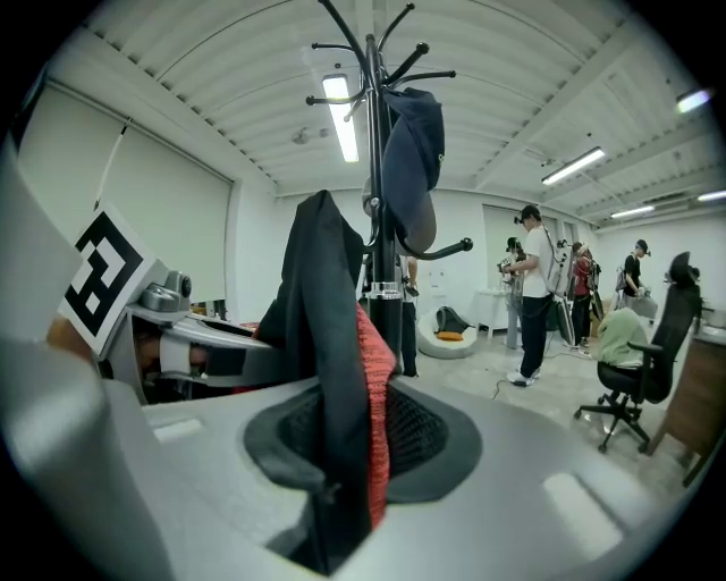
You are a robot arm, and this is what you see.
distance from the garment at pixel (324, 329) to the surface at (241, 186) = 307 cm.
nearer to lens (the garment at pixel (324, 329) / the surface at (362, 221)) = The garment at pixel (324, 329).
depth to the surface at (207, 263) = 178 cm.
the surface at (514, 364) camera distance = 155 cm.
the surface at (231, 219) depth = 203 cm.
depth gap the surface at (479, 336) vs the surface at (236, 225) = 55 cm.
the surface at (241, 186) distance from viewpoint = 200 cm.
